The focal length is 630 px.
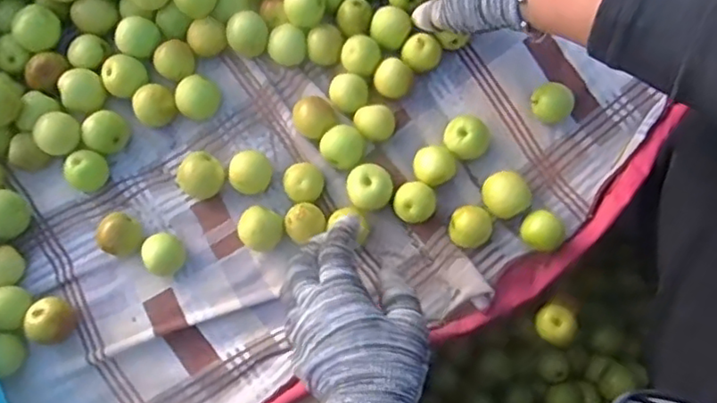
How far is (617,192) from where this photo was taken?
1.574 feet

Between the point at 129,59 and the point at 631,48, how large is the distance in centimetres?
36.0

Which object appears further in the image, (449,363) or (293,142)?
(449,363)

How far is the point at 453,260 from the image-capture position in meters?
0.475

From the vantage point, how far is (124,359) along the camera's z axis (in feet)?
1.518

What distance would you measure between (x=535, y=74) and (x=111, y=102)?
34.0 cm

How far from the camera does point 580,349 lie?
0.604 meters

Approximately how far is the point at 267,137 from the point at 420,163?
125 millimetres

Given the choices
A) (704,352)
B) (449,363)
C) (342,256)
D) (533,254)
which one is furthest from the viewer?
(449,363)

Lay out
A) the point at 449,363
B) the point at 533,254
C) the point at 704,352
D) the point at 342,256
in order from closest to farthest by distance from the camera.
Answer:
the point at 342,256, the point at 704,352, the point at 533,254, the point at 449,363

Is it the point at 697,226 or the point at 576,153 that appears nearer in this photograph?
the point at 697,226

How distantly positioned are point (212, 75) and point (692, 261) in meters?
0.388

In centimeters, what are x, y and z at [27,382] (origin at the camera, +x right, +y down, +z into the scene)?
(-24.0, 13.1, 45.9)

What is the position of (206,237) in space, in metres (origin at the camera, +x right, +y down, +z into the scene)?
(-0.117, 0.028, 0.487)

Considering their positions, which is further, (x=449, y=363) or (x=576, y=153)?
(x=449, y=363)

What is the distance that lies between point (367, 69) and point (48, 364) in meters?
0.325

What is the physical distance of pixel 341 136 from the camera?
19.00 inches

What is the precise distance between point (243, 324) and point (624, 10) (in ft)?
1.080

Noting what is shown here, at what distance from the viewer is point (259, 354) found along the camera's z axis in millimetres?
466

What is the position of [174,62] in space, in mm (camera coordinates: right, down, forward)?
(-146, -110, 503)

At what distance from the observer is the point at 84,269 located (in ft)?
1.578

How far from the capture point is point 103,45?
1.652 ft

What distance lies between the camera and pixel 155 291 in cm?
47.9
